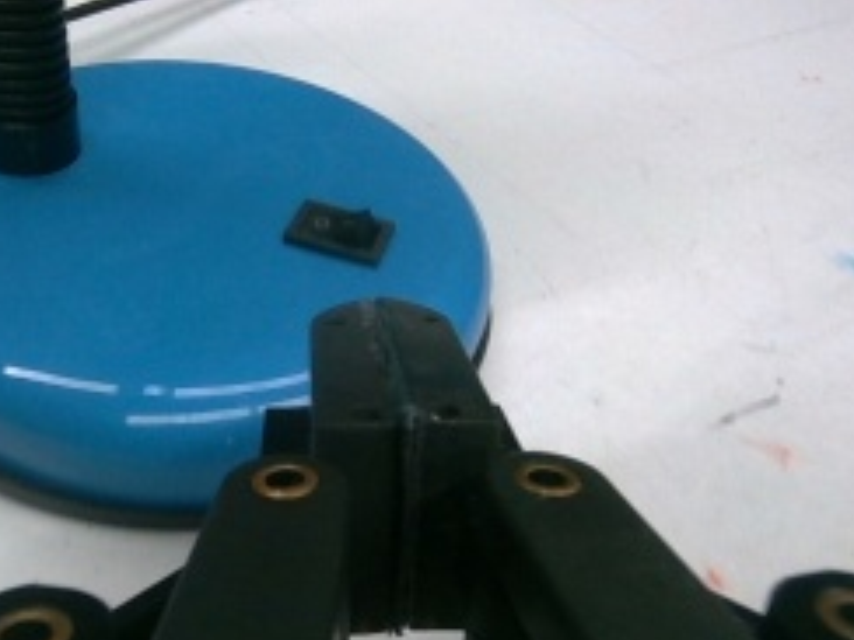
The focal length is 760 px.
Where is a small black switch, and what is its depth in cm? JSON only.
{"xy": [334, 232], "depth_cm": 16.4}
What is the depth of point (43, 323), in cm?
13.9
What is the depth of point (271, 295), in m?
0.15
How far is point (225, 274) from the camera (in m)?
0.15
